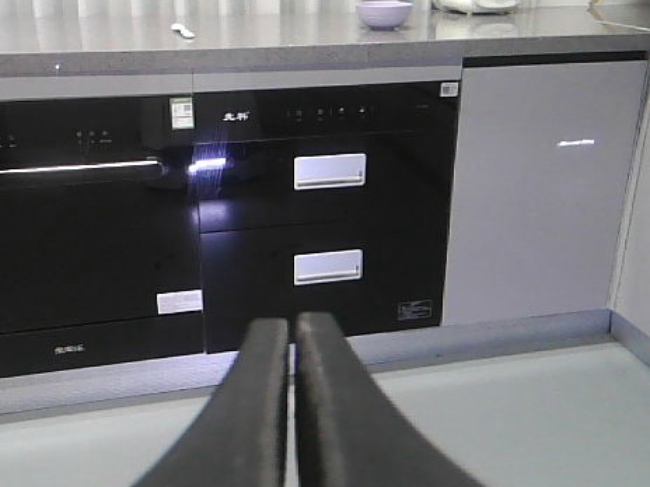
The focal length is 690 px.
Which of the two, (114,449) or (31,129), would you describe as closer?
(31,129)

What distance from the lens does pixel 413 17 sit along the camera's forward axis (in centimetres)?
181.8

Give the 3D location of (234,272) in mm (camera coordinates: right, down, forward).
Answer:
(-201, 64, 1545)

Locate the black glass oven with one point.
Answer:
(37, 231)

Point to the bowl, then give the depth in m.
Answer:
(384,14), 1.541 m

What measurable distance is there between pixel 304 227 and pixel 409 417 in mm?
486

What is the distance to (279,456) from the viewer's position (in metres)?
0.083

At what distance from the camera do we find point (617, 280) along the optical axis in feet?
5.993

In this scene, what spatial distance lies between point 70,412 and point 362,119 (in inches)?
36.22

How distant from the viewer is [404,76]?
1.457 meters

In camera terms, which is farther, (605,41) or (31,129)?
(605,41)

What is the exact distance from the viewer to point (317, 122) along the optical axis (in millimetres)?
1451

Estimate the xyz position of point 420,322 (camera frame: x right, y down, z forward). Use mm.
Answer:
(235, 193, 1741)

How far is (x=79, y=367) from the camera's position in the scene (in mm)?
1540

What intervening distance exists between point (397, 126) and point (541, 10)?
0.761 meters

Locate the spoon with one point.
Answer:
(182, 28)

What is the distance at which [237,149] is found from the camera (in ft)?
4.686

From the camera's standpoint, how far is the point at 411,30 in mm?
1582

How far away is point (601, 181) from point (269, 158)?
813 mm
